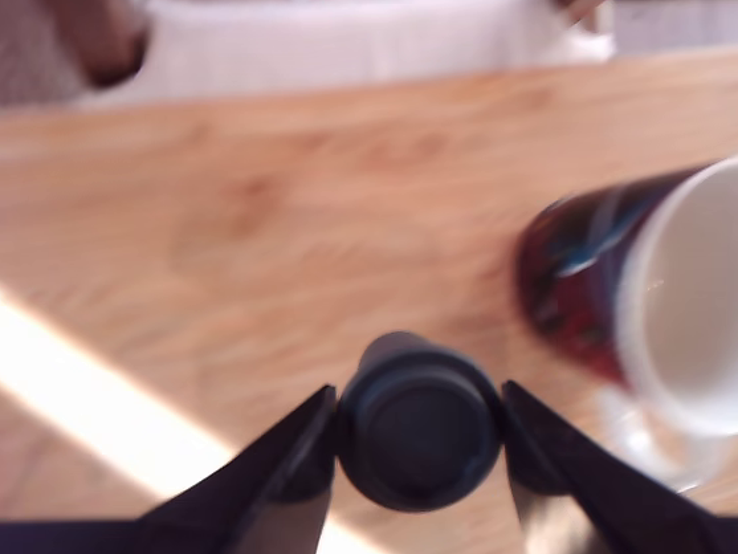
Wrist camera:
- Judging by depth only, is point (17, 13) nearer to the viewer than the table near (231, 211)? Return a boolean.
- false
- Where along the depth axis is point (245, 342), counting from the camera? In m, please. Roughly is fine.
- 0.22 m
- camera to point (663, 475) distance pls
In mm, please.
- 274 mm
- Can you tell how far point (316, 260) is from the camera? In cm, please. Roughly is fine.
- 22 cm
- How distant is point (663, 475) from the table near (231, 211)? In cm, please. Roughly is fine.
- 22 cm
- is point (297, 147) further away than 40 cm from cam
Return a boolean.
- false
